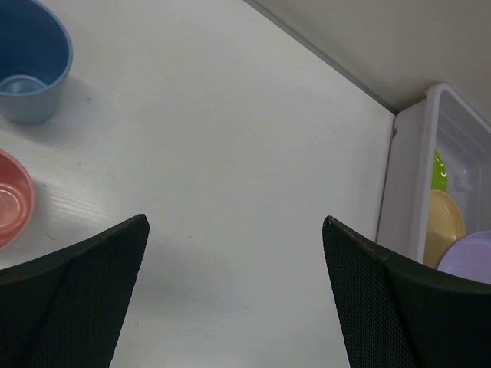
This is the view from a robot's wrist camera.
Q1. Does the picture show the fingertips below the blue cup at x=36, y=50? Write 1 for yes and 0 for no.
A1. 1.

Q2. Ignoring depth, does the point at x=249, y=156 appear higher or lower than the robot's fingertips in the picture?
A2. Higher.

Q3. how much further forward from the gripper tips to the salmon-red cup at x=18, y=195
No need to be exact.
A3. 11 centimetres.

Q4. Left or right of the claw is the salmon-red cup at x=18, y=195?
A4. Left.

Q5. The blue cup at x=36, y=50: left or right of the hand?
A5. Left.

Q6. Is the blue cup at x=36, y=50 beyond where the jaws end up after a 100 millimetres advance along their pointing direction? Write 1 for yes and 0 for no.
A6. 1

